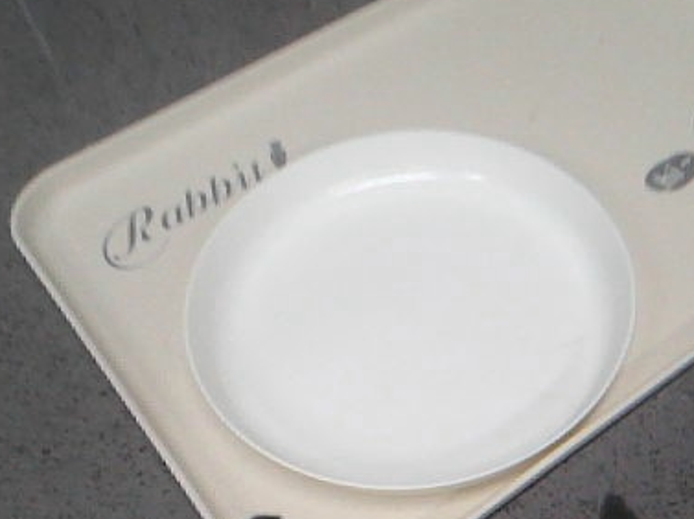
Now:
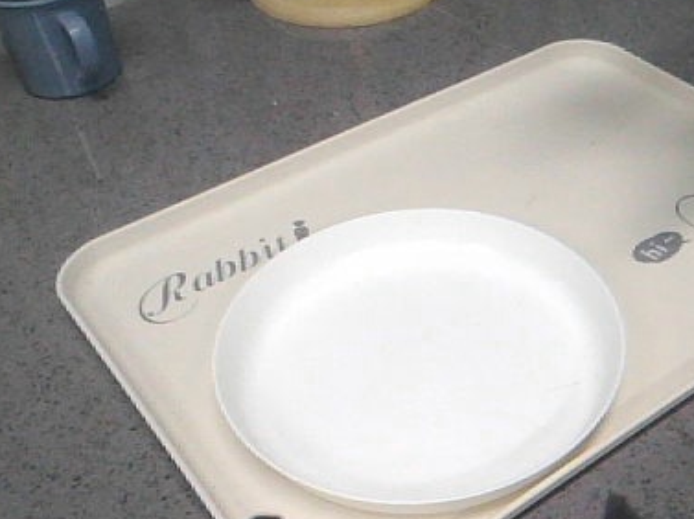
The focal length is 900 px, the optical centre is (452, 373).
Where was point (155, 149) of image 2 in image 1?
[112, 52]
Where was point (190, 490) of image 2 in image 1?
[167, 464]
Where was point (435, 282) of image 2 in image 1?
[426, 218]
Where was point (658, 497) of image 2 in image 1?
[667, 471]
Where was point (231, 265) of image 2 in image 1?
[202, 198]
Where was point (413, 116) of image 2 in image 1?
[400, 9]
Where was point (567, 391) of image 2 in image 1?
[571, 349]
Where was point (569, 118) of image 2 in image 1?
[576, 10]
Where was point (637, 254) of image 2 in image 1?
[651, 182]
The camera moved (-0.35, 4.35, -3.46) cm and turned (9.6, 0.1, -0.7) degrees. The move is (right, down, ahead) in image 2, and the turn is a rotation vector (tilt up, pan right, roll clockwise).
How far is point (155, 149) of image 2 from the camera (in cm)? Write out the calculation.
In image 1: (112, 52)
Lens distortion: small
Corrected for the turn = (112, 52) rotated by (-9.6, -0.1, 0.7) degrees = (128, 210)
Disparity in y = 210 - 149 = 61 px
Pixels from centre = 210 - 373 = -163 px
Depth = (focal length * move down - pixels from centre * move ahead) / disparity = (900 * 4.35 - (-163) * (-3.46)) / 61 = (3915 - 563.98) / 61 = 3351.02 / 61 = 54.9 cm
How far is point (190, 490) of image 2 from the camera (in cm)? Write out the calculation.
In image 1: (167, 464)
Lens distortion: small
Corrected for the turn = (167, 464) rotated by (-9.6, -0.1, 0.7) degrees = (154, 617)
Disparity in y = 617 - 490 = 127 px
Pixels from centre = 617 - 373 = 244 px
Depth = (focal length * move down - pixels from centre * move ahead) / disparity = (900 * 4.35 - 244 * (-3.46)) / 127 = (3915 - (-844.24)) / 127 = 4759.24 / 127 = 37.5 cm
